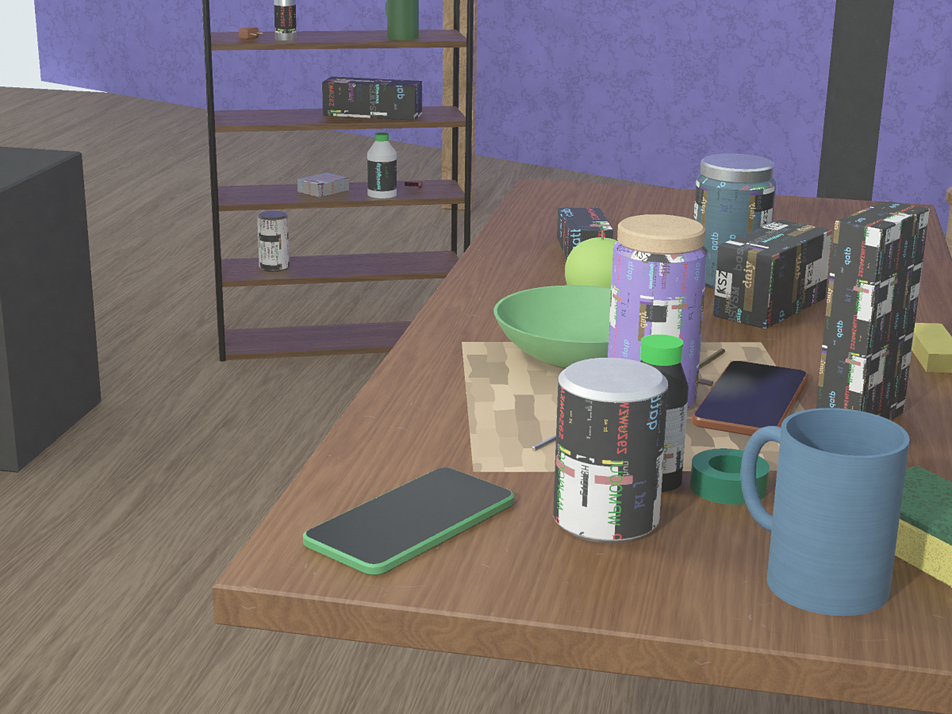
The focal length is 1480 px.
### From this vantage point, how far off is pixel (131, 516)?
About 2528 mm

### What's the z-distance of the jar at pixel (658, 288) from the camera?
About 1175 mm

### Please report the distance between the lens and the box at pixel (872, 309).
About 1133 mm

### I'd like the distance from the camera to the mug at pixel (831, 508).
About 900 mm

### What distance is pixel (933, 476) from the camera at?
About 1036 mm

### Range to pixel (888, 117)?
About 4285 mm

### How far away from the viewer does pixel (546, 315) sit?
About 1395 mm

